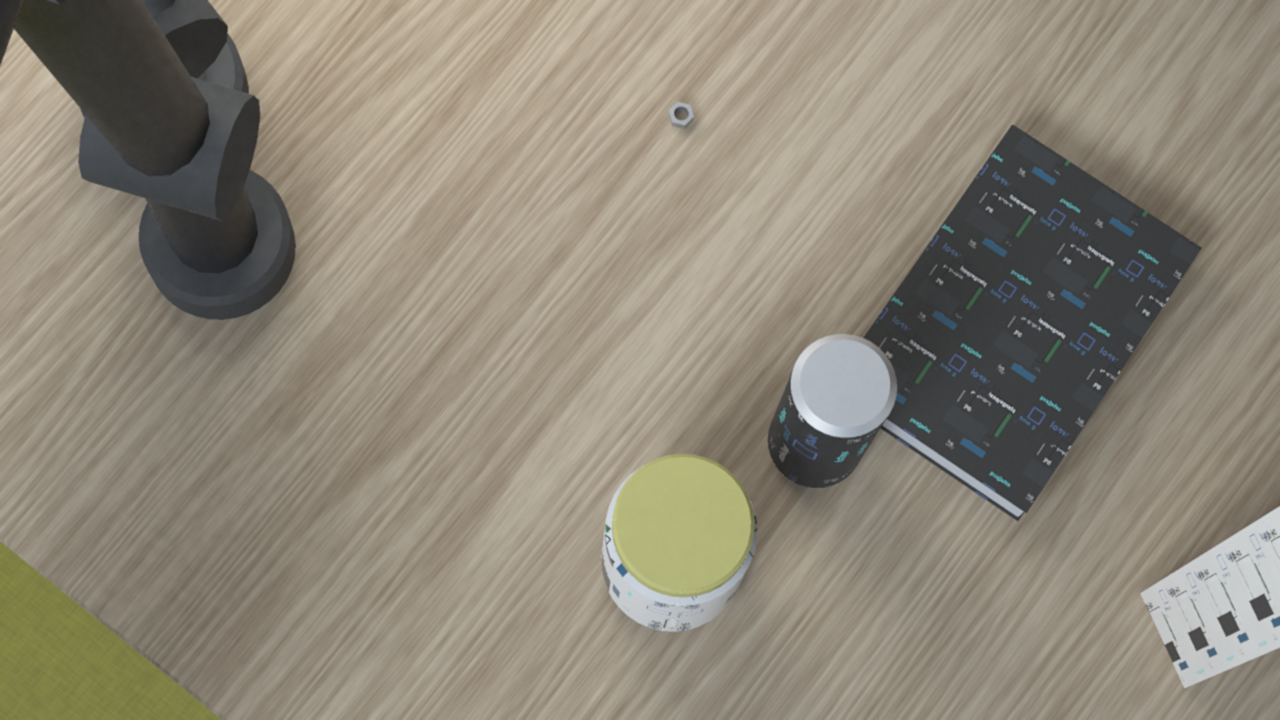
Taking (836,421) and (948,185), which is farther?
(948,185)

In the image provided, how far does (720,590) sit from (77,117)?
0.466 metres

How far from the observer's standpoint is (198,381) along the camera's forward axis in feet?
4.097

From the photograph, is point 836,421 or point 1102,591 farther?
point 1102,591

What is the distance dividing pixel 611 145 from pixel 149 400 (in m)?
0.296

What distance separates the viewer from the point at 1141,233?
4.156 feet

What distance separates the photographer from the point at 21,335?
1.252m

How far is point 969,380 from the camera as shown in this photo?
4.072ft

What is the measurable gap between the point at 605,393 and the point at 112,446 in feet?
0.890

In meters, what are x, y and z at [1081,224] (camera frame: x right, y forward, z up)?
(0.247, 1.267, 0.076)

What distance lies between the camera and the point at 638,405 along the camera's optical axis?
1.255 m

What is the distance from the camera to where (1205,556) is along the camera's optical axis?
111.7 cm

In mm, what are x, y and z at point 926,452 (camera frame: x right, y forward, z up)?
(158, 1249, -51)

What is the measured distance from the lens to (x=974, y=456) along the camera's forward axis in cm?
123.0

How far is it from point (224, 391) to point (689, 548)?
29.5cm

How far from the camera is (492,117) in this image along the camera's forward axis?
129.5 cm

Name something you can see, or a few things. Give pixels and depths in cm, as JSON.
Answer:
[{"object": "can", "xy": [831, 410], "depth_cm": 112.0}, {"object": "book", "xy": [1022, 319], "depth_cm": 125.1}]

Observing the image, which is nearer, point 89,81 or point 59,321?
point 89,81
